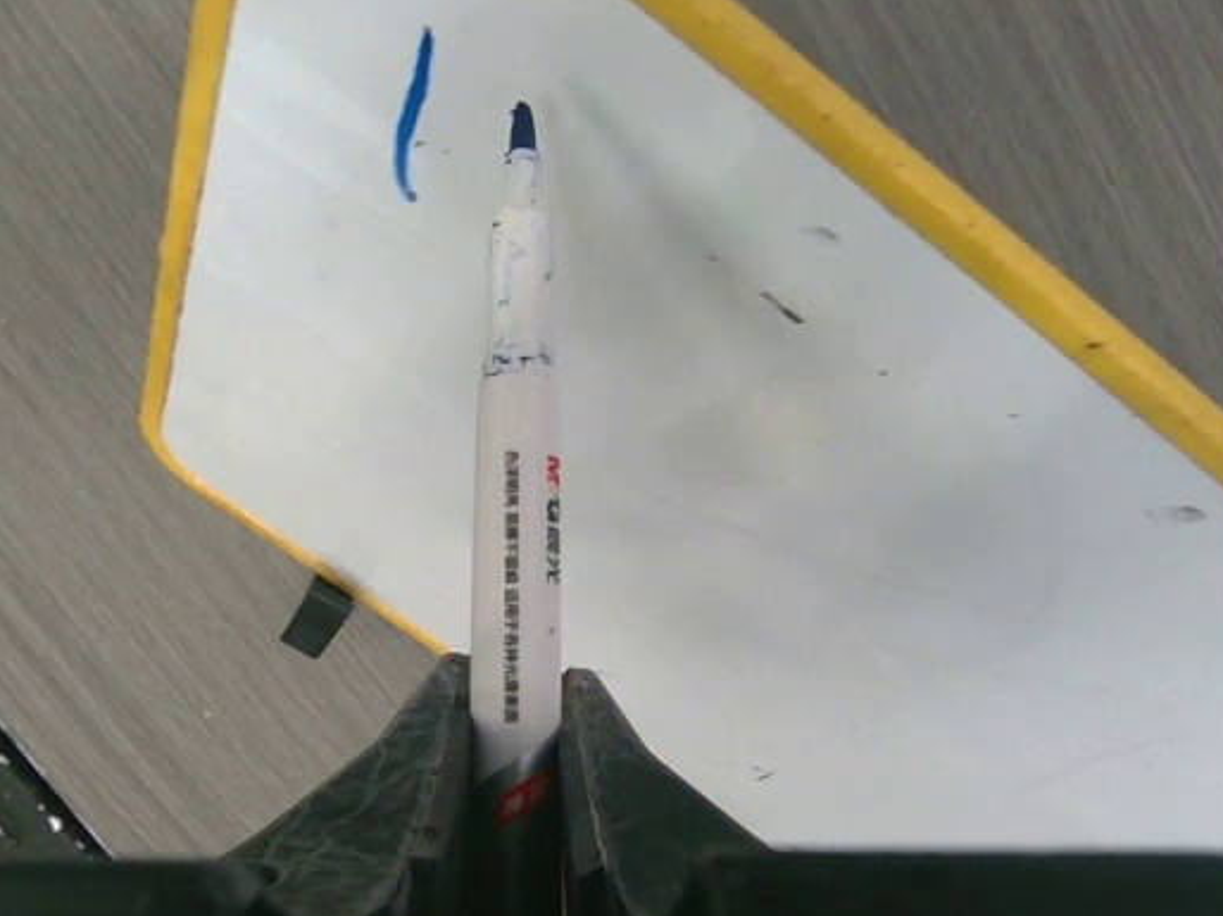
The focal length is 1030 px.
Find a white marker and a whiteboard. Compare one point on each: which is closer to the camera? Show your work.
White marker: at (517, 474), depth ≈ 11.7 cm
Whiteboard: at (945, 624), depth ≈ 18.6 cm
Comparison: 11.7 < 18.6
Answer: white marker
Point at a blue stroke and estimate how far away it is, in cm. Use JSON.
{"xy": [419, 77], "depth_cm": 14.3}
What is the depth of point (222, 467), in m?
0.273
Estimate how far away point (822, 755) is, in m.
0.249
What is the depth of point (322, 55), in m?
0.147
